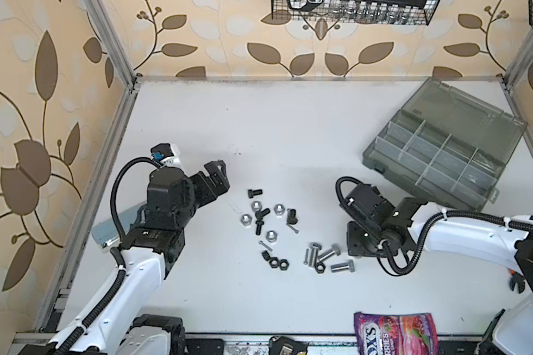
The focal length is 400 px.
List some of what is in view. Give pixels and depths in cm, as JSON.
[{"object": "black hex nut pair", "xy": [274, 262], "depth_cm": 87.9}, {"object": "grey plastic organizer box", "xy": [447, 145], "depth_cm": 105.9}]
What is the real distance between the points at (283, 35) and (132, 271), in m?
0.760
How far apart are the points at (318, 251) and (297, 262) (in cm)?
5.3
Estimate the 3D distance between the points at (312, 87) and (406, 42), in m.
0.305
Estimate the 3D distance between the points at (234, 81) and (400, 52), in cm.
50.7
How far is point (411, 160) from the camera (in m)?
0.988
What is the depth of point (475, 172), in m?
0.958
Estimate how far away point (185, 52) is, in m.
1.195
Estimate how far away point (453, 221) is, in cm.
57.5
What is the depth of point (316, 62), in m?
1.218
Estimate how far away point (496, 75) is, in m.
1.258
